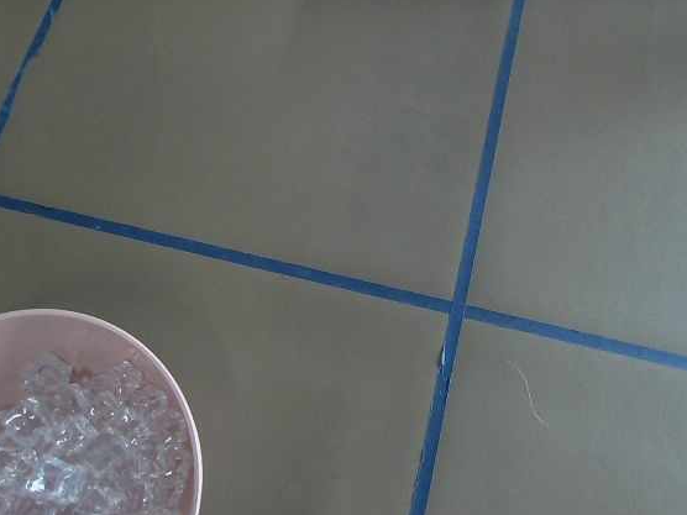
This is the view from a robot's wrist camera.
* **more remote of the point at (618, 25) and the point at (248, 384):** The point at (618, 25)
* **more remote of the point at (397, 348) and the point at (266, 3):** The point at (266, 3)
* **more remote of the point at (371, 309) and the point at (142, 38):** The point at (142, 38)
